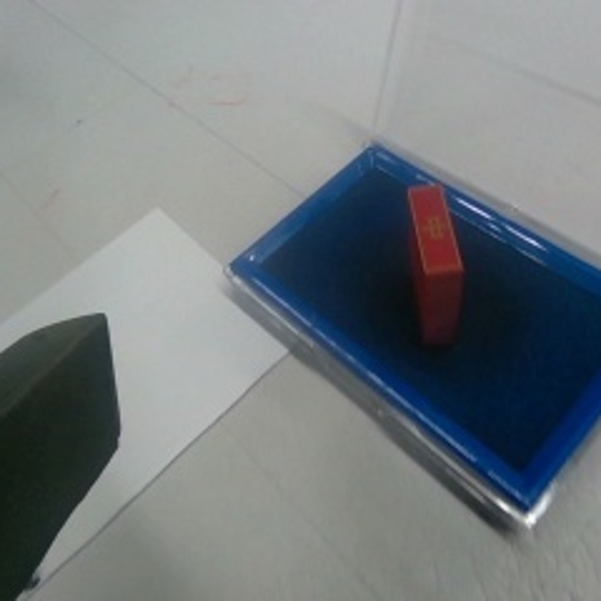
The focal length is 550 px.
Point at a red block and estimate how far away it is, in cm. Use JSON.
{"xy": [431, 264], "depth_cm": 14.6}
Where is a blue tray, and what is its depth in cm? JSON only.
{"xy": [306, 259], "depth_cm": 20.6}
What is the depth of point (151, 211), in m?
0.25
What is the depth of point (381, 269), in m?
0.20
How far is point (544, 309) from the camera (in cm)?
18.2
